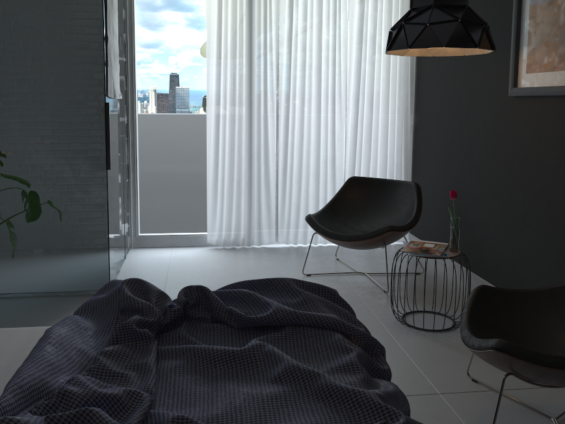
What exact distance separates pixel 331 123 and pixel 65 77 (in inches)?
91.2

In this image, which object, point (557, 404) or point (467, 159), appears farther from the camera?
point (467, 159)

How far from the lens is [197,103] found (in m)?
4.94

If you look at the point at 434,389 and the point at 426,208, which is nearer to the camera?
the point at 434,389

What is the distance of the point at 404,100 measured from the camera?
509 centimetres

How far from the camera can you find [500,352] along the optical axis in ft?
6.73

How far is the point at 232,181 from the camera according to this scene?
496cm

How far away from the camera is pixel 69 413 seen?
4.16 feet

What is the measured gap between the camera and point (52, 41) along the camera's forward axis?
3.52m

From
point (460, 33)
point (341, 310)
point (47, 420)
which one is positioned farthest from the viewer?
point (460, 33)

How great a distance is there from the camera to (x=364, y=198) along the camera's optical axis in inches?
182

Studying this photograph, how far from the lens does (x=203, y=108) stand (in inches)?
195

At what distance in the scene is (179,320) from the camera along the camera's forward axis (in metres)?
2.00

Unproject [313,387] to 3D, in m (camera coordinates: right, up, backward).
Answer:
(0.08, -0.45, -1.52)

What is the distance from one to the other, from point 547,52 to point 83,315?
2.72 m

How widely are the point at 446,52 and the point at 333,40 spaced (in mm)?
1638

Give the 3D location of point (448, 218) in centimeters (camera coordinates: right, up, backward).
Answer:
(129, -4, -449)

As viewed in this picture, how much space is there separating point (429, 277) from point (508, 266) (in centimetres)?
77

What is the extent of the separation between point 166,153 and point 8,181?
1564mm

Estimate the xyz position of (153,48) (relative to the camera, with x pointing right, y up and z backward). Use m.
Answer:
(-1.10, 1.39, -4.80)

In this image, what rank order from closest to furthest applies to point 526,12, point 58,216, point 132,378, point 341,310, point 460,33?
point 132,378 → point 341,310 → point 460,33 → point 526,12 → point 58,216

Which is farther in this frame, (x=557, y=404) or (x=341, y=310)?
(x=557, y=404)

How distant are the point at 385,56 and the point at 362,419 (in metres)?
4.09
